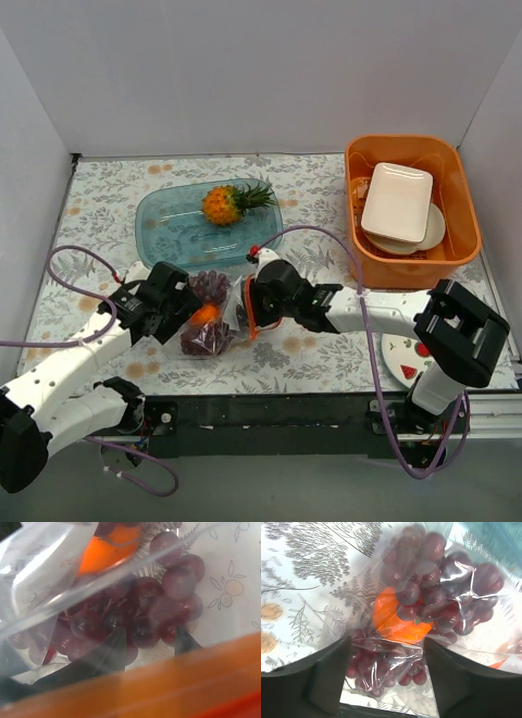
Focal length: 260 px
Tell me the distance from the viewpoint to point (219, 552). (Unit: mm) 170
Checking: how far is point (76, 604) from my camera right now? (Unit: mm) 170
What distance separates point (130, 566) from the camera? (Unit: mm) 182
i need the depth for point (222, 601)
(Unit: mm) 174
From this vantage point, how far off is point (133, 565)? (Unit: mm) 183
